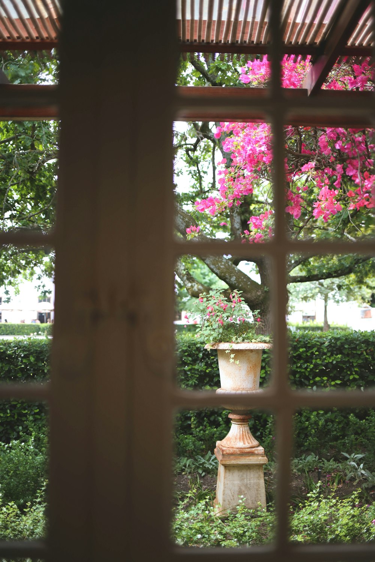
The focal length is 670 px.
the pedestal base near (240, 480) physical width ... 0.34m
greater longest dimension the weathered urn near (239, 437) vs the pedestal base near (240, 480) ... the weathered urn
the weathered urn near (239, 437) distance from lens ... 4.88m
d(the pedestal base near (240, 480), the weathered urn near (239, 437)) ... 0.30m
